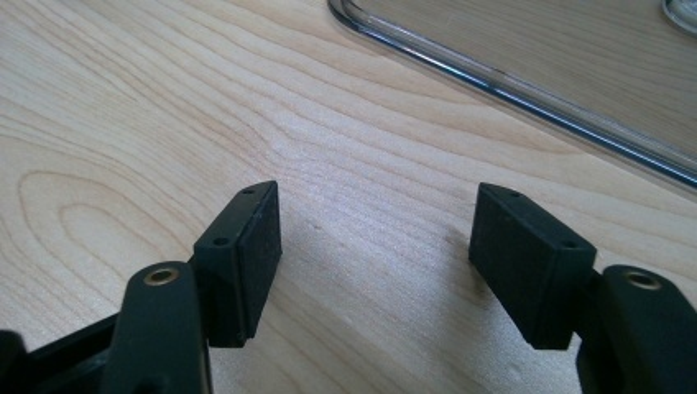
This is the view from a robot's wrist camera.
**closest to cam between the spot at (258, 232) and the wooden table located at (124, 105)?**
the spot at (258, 232)

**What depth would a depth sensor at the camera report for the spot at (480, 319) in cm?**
about 9.7 centimeters

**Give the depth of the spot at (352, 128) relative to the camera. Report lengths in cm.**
about 12.9 centimeters

